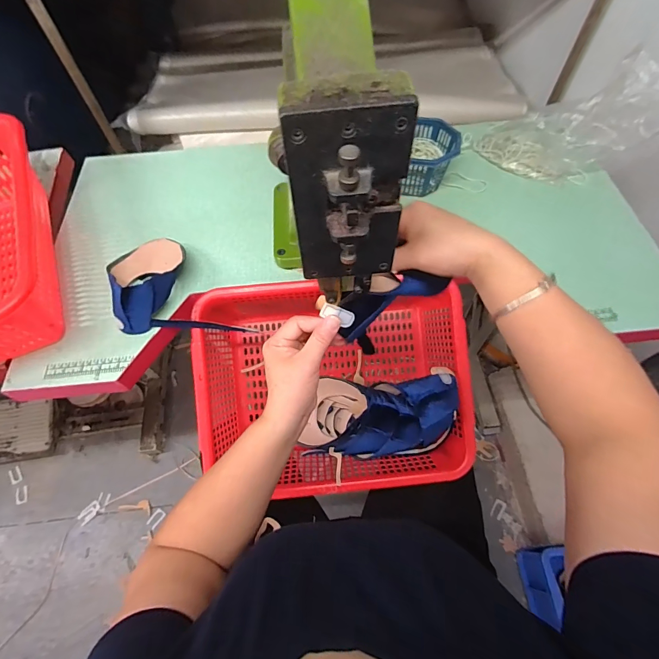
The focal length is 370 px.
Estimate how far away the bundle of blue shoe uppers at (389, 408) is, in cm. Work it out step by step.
Endpoints: (307, 421), (458, 409)
Actual span: about 24.7 cm
Apparent span = sqrt((458 - 307)^2 + (421 - 409)^2) = 151 px
Depth = focal length * actual span / apparent span = 370 * 24.7 / 151 = 60.5 cm
